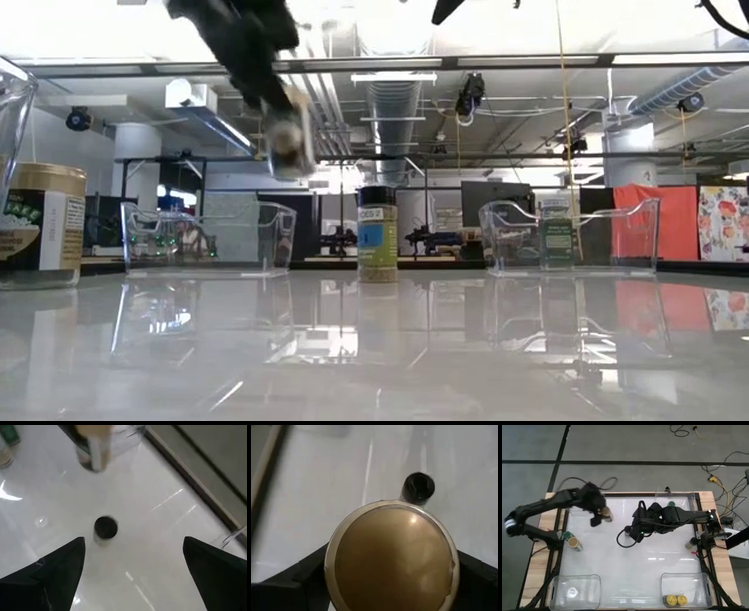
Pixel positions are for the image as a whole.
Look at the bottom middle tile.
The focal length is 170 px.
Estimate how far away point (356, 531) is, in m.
0.076
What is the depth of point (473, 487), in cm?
35.9
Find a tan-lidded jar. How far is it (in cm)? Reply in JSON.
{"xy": [392, 561], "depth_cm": 7.3}
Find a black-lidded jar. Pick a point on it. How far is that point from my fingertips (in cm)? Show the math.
Where the fingertips would meet: at (385, 547), depth ≈ 11.0 cm
Black-lidded jar: at (418, 487), depth ≈ 24.0 cm
Forward = object depth − fingertip depth = 24.0 − 11.0 = 13.0 cm
Right of the fingertips ≈ 5.9 cm
Down from the fingertips ≈ -6.2 cm
Distance = √(forward² + right² + down²) = √(13.0² + 5.9² + (-6.2)²) = 15.6 cm
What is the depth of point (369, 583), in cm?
7.1
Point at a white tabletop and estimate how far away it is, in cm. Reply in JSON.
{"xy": [316, 501], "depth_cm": 35.1}
